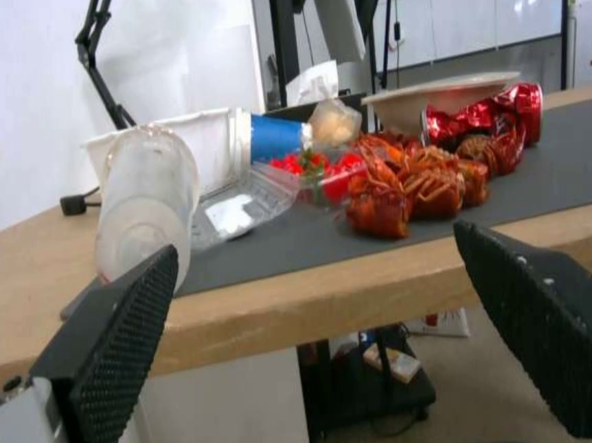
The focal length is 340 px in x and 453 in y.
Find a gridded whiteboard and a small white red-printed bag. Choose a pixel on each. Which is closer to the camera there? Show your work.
Gridded whiteboard: at (458, 9), depth ≈ 247.2 cm
Small white red-printed bag: at (449, 323), depth ≈ 139.7 cm
Depths: 139.7 < 247.2
Closer to the camera: small white red-printed bag
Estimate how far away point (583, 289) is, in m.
0.08
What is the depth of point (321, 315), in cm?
19.1
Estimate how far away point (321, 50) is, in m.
2.62
